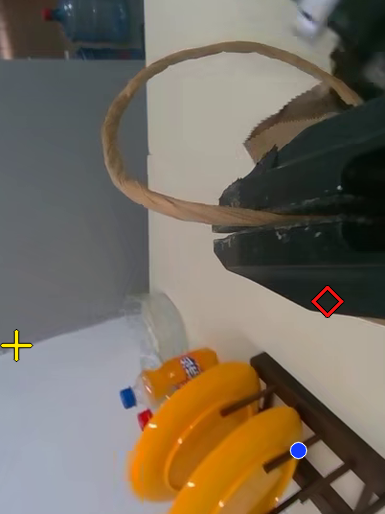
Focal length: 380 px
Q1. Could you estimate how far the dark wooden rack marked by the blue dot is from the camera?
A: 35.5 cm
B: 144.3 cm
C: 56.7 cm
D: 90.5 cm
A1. A: 35.5 cm

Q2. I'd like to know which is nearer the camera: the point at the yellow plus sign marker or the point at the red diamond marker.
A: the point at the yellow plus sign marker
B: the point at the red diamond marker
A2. B: the point at the red diamond marker

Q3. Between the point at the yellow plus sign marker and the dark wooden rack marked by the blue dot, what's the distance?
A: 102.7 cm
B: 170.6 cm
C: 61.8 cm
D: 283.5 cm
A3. C: 61.8 cm

